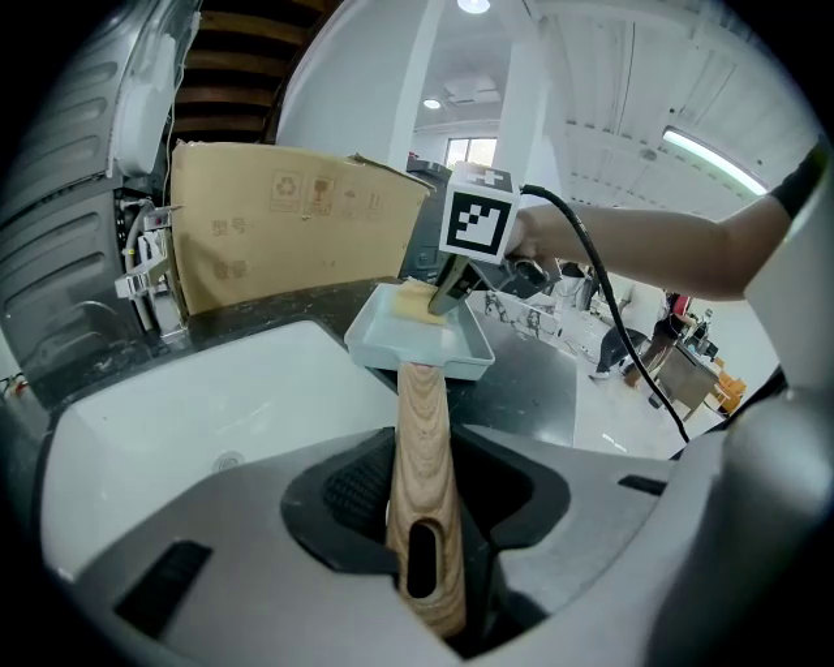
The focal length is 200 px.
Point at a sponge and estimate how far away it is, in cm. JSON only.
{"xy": [412, 297], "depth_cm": 30.1}
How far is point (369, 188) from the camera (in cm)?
35.5
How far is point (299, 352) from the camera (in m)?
0.237
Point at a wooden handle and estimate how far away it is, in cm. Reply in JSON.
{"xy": [424, 512], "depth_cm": 6.7}
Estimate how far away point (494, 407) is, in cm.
19.4
